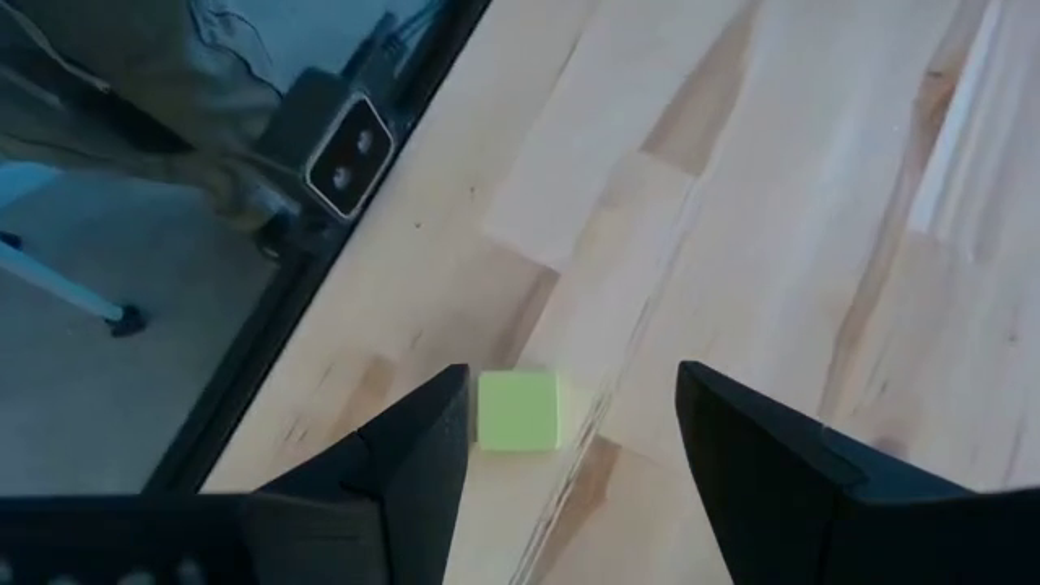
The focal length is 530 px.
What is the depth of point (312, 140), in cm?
19.6
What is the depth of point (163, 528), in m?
0.036
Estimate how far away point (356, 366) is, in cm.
23.1
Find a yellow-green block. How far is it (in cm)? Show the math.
Pixel: (517, 395)
Opposite edges: (478, 411), (559, 411)
Apparent span = 559 − 478 = 81 px
Real span ≈ 3.0 cm
Depth = focal length × real span / apparent span = 530 × 3.0 / 81 = 19.6 cm
